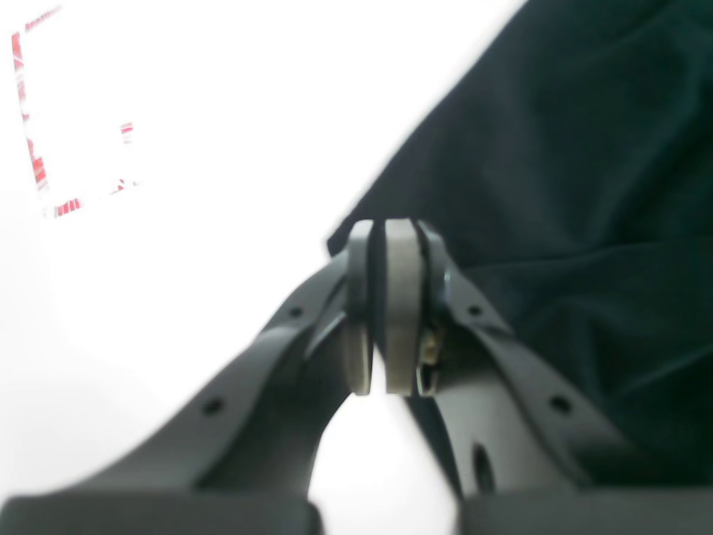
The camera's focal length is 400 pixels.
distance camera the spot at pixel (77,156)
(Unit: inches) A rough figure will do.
12 in
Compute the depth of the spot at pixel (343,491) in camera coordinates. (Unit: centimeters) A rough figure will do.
23 cm
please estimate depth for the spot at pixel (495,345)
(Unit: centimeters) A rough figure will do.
7 cm
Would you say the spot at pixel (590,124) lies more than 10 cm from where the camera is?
yes
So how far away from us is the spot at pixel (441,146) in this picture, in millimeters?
219 mm
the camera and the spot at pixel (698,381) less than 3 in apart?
no
